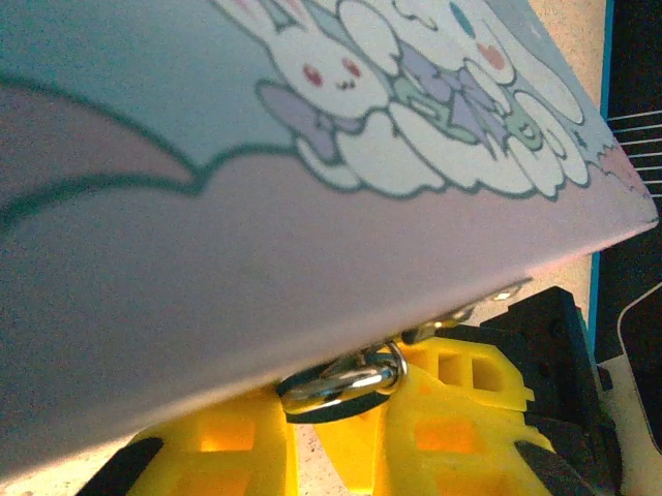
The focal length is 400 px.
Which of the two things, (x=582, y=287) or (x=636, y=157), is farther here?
(x=636, y=157)

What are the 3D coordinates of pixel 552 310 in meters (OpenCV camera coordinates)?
(0.083, 0.023, 0.149)

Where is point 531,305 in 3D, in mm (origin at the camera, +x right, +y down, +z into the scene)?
(79, 23, 158)

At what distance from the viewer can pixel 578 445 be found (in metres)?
0.118

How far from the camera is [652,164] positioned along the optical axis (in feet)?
1.744

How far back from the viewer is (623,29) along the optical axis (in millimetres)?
558

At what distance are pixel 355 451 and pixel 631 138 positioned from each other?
63.1 centimetres

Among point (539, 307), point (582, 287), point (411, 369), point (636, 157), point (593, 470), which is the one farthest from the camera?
point (636, 157)

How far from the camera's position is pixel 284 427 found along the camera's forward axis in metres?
0.068

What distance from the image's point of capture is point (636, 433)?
130 millimetres

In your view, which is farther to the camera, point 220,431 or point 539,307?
point 539,307

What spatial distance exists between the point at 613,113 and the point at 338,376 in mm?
667

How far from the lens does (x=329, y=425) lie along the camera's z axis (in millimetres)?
119

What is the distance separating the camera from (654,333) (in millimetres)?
119

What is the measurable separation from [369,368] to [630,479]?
11.4 centimetres

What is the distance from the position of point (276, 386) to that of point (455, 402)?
0.114 feet

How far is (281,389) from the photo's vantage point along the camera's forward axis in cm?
8.0
